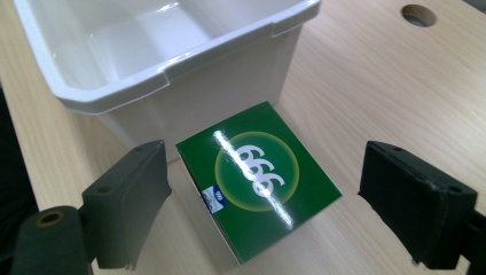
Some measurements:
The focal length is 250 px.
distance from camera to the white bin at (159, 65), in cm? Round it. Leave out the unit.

13

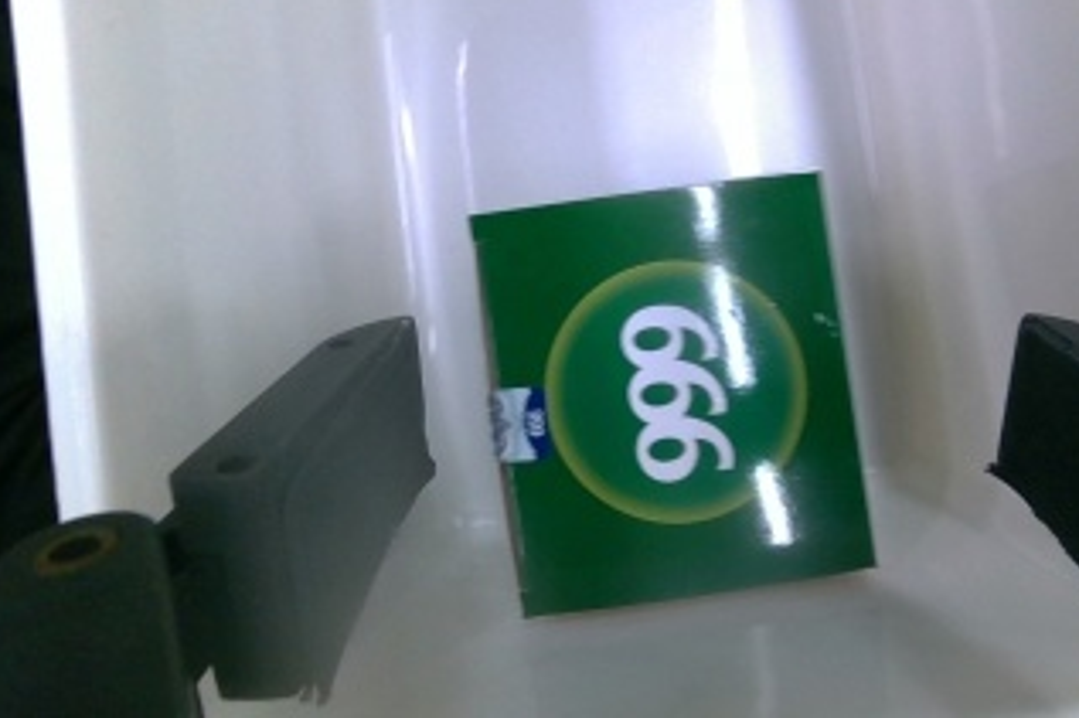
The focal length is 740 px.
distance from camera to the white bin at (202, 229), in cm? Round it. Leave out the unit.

14

